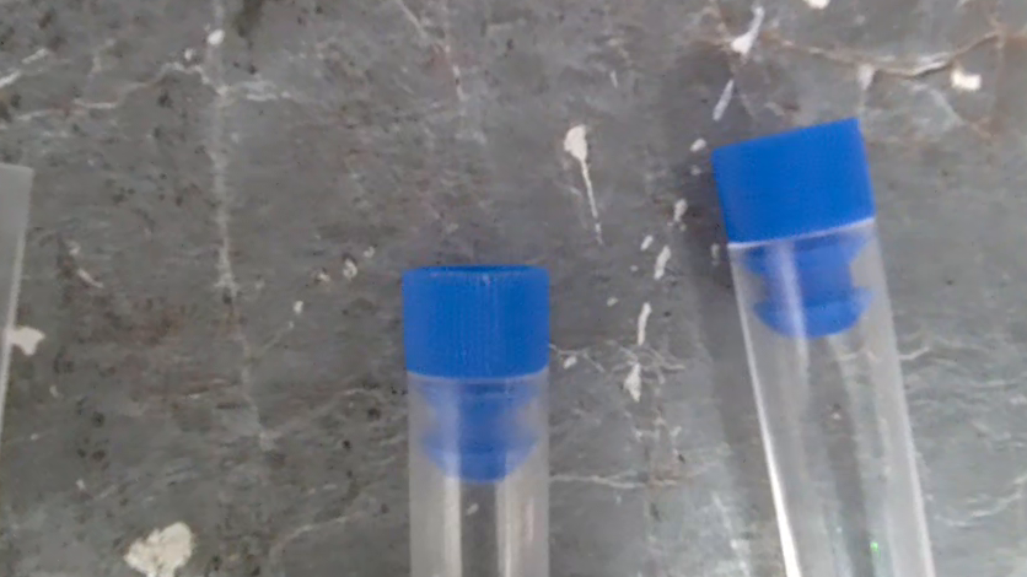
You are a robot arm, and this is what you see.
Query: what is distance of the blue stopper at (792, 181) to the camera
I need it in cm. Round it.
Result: 8
